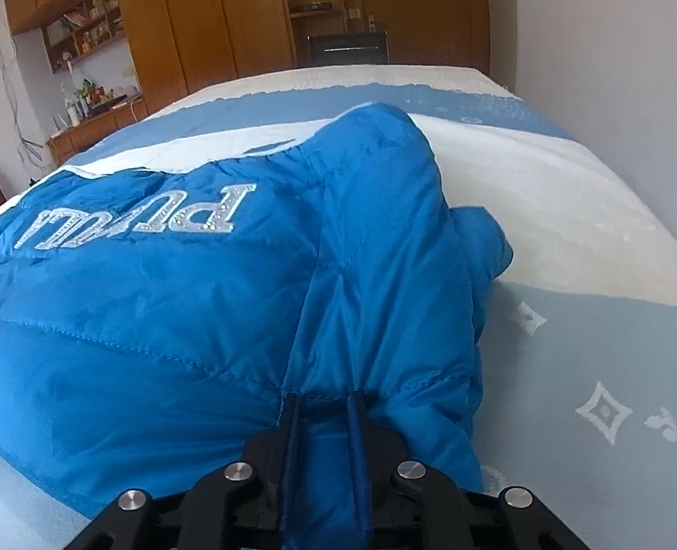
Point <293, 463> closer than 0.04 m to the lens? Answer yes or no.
no

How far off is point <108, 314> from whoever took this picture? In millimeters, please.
132

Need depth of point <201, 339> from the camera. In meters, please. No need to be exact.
0.13

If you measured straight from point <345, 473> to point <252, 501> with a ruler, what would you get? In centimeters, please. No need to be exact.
4

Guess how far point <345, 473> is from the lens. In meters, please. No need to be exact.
0.10

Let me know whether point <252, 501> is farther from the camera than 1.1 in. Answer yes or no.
yes

